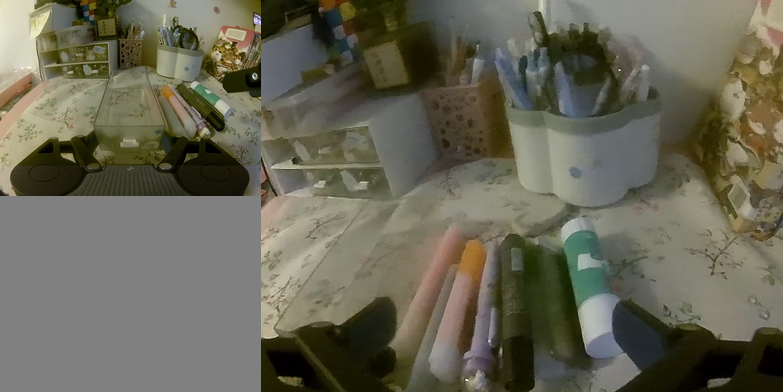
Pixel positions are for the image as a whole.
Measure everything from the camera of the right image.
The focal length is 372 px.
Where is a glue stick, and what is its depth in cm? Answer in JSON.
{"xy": [587, 295], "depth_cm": 22.6}
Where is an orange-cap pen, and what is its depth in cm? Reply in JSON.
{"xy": [458, 310], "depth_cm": 24.2}
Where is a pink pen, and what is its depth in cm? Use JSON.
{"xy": [432, 285], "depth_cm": 28.8}
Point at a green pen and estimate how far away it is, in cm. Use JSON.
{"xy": [552, 305], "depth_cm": 23.2}
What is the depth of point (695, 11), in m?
0.314
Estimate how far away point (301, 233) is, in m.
0.381
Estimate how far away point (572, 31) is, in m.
0.308
